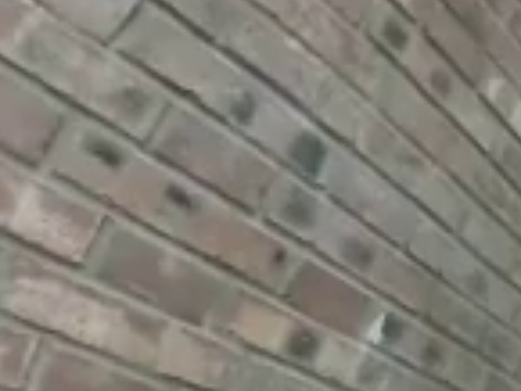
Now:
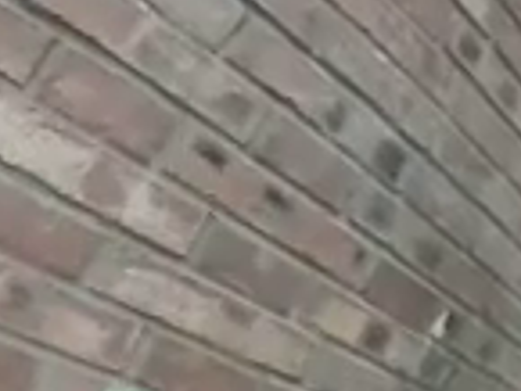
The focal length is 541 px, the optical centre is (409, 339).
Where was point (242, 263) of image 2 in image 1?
[146, 269]
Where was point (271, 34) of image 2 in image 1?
[168, 23]
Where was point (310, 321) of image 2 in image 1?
[227, 328]
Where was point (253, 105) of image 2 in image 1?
[150, 99]
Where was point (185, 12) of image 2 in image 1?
[72, 5]
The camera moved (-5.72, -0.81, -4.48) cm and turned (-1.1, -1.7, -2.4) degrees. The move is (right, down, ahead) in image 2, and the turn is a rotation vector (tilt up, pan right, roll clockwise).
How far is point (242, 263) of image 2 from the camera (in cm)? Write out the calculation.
Same point in image 1: (146, 269)
Lens distortion: too large to triangulate
Depth by eye ≈ 49.6 cm
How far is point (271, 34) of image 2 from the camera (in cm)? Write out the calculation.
Same point in image 1: (168, 23)
Lens distortion: too large to triangulate
Depth by eye ≈ 45.9 cm
